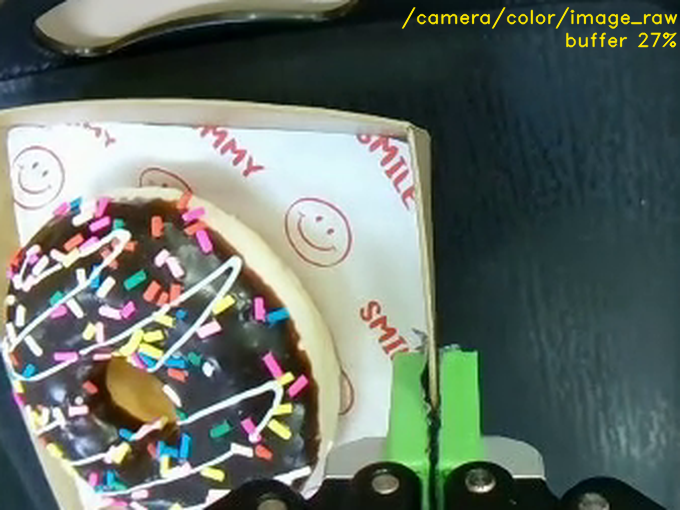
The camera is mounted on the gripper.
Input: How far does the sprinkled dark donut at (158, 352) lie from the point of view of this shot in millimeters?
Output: 167 mm
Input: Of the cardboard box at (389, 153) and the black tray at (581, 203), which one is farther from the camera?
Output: The black tray
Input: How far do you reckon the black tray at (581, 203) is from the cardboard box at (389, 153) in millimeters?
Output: 60 mm
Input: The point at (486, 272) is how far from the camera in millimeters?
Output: 195 mm
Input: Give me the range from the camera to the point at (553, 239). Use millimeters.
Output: 188 mm
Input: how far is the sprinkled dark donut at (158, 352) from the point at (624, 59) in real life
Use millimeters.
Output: 131 mm
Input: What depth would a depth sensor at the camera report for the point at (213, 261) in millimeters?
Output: 159 mm
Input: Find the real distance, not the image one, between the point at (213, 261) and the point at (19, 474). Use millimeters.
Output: 176 mm
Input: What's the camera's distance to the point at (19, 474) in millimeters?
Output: 272 mm
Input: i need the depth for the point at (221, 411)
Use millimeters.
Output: 170 mm
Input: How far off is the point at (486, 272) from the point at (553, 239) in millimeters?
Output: 20 mm
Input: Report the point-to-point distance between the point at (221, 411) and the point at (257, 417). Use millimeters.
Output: 9 mm
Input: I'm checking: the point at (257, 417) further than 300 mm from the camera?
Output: No
